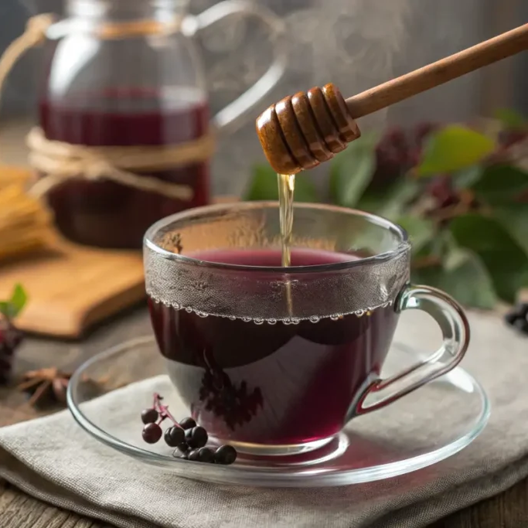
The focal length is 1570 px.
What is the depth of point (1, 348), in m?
0.625
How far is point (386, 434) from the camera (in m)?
0.548
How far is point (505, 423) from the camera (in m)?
0.556
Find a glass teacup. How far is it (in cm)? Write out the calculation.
Position in the image: (287, 321)
Edge pixels: (149, 299), (464, 347)
Apparent span = √((464 − 149)² + (347 − 299)²) = 319 px
Physical span ≈ 10.8 cm
Depth = focal length × physical span / apparent span = 1570 × 10.8 / 319 = 53.2 cm
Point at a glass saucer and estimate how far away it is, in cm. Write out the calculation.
Position in the image: (314, 469)
Edge pixels: (69, 409), (471, 437)
Apparent span = √((471 − 69)² + (437 − 409)²) = 403 px
Physical span ≈ 14.0 cm
Depth = focal length × physical span / apparent span = 1570 × 14.0 / 403 = 54.5 cm
